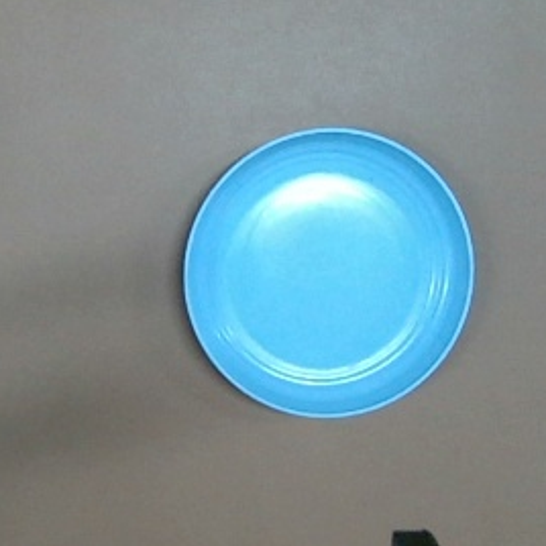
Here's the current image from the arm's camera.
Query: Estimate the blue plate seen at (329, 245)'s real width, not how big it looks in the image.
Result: 7.8 inches
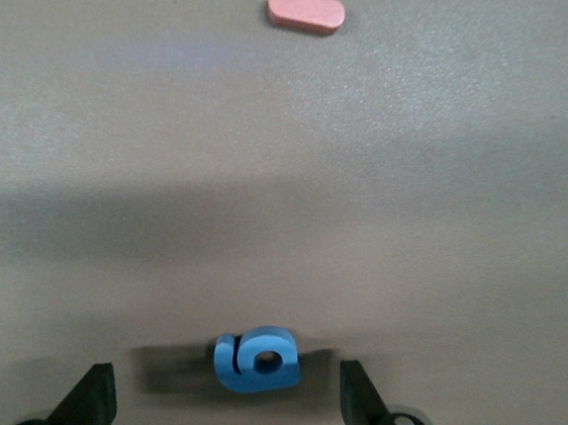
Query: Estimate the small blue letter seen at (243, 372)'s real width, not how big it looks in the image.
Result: 1.3 inches
